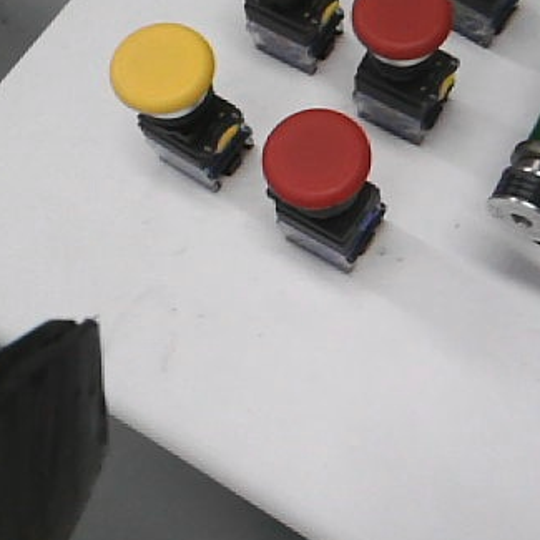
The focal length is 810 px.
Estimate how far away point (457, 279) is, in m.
0.34
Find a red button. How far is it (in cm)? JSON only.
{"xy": [316, 153], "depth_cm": 28.2}
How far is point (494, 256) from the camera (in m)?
0.34
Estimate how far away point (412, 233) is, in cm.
34.7
